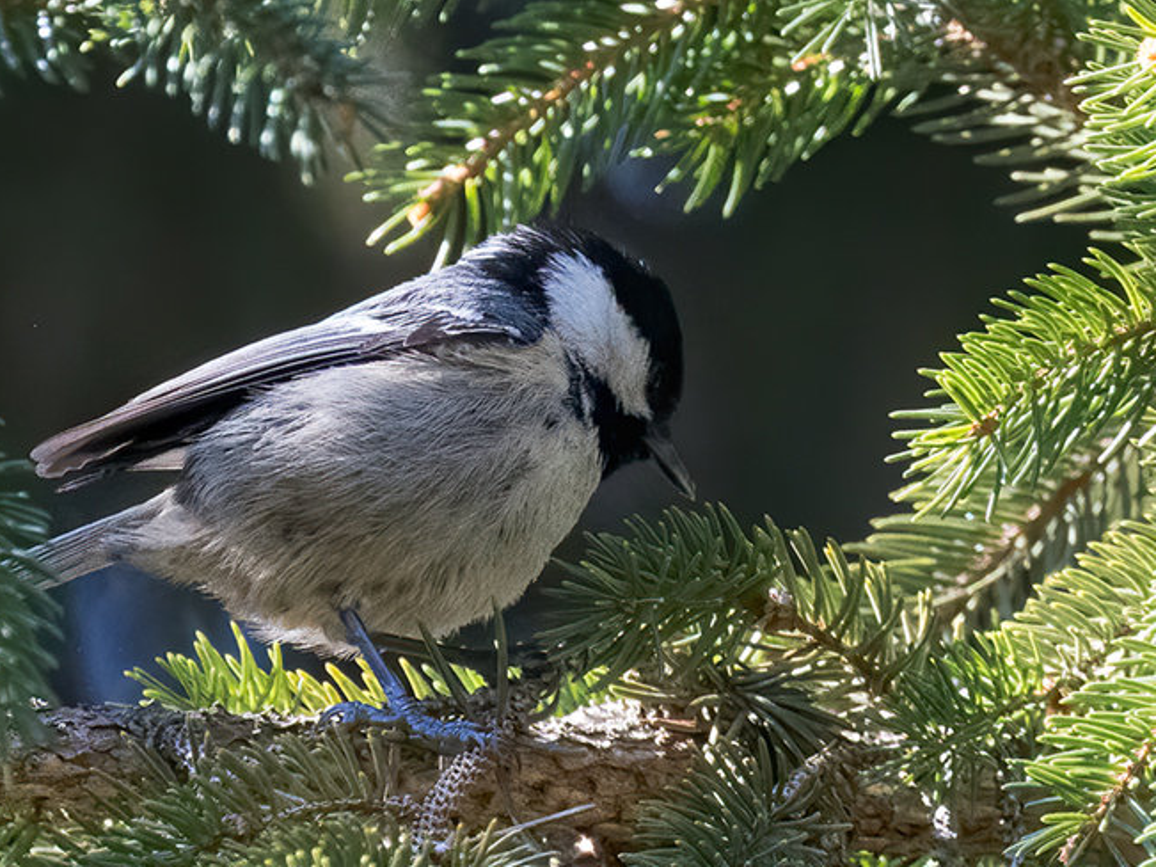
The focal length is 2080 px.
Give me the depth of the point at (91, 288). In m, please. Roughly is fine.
Around 0.33 m.
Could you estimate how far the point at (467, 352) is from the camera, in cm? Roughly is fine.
Around 28 cm.
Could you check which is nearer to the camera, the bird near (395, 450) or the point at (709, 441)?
The bird near (395, 450).
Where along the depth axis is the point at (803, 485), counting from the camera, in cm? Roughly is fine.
Around 38 cm.
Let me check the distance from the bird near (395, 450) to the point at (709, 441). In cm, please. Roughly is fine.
Around 12 cm.
